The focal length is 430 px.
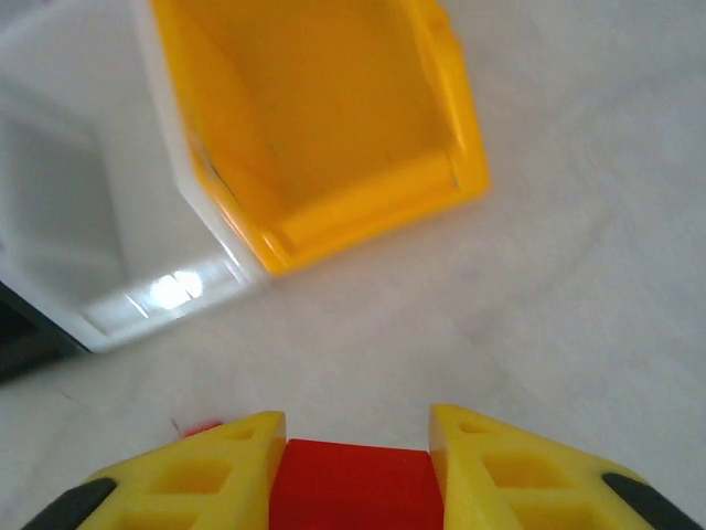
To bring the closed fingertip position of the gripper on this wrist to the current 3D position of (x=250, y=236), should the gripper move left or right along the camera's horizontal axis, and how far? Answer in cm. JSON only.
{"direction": "left", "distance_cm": 4.8}

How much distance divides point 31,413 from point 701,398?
39.5 cm

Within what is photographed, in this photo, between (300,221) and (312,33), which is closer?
(300,221)

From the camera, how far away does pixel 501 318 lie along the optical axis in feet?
0.726

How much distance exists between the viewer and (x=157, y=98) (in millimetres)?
205

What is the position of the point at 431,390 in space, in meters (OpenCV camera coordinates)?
(0.044, 0.065, 0.226)

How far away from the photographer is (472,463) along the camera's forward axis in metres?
0.066

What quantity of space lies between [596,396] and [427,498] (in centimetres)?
16.7

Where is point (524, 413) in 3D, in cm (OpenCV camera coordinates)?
(8.7, 7.2, 21.2)

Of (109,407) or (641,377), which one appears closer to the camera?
(641,377)

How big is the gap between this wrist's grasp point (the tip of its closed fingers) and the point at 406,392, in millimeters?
143

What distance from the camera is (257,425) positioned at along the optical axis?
8.0 centimetres

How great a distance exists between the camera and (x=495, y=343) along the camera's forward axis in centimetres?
22.0

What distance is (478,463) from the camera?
0.066 m

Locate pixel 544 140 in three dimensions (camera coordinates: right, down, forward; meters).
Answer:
(0.104, -0.066, 0.228)

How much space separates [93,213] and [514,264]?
255 mm

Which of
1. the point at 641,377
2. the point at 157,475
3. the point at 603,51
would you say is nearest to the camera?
the point at 157,475

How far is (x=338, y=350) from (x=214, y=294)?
74 mm

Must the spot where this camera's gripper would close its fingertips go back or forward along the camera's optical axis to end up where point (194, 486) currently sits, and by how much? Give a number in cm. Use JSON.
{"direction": "back", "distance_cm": 2.1}

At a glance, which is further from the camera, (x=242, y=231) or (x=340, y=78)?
(x=340, y=78)

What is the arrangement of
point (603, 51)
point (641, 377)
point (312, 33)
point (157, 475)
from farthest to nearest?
point (312, 33) → point (603, 51) → point (641, 377) → point (157, 475)

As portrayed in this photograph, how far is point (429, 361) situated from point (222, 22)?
0.779 feet

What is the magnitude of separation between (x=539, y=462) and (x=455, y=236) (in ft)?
0.570

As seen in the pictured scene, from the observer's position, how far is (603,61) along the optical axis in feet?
0.738

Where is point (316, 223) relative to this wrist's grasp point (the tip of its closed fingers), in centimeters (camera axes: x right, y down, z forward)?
(-1.7, -5.6, 11.9)

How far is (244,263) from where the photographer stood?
22.1 centimetres

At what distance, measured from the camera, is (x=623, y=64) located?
0.222 meters
